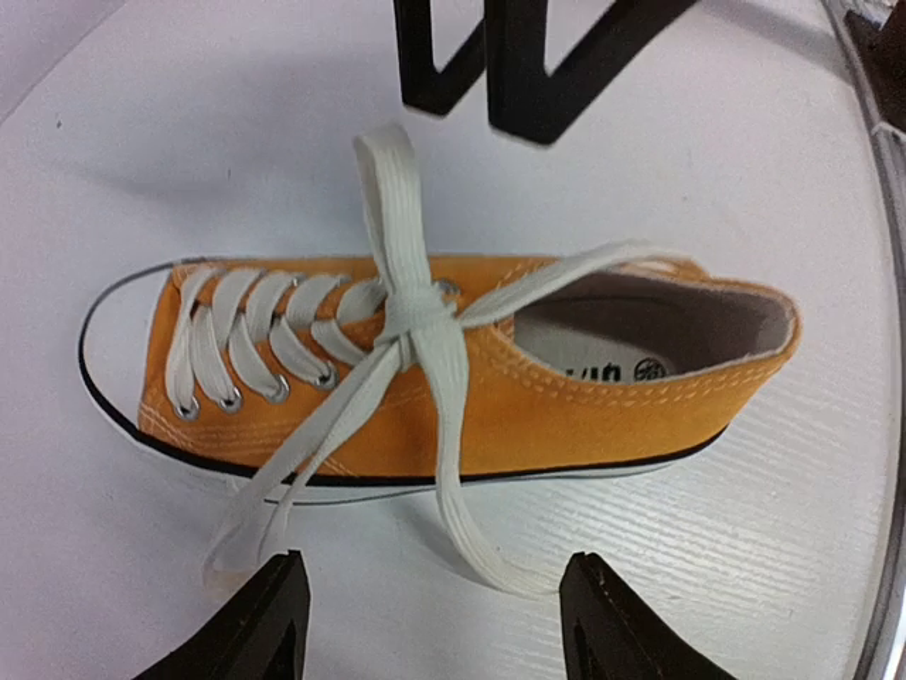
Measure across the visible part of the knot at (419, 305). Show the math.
Actual size ≈ 1.8 cm
Edges: (387, 344), (438, 285)
Size in the image = √((438 − 387)² + (344 − 285)²) = 78 px
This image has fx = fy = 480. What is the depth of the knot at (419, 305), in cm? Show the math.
Depth = focal length × actual size ÷ size in the image = 480 × 1.8 ÷ 78 = 11.1 cm
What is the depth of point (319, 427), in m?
0.111
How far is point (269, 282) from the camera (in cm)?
14.0
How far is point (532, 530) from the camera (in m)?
0.159
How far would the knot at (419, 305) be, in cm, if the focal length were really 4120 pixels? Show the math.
Depth = focal length × actual size ÷ size in the image = 4120 × 1.8 ÷ 78 = 95.1 cm
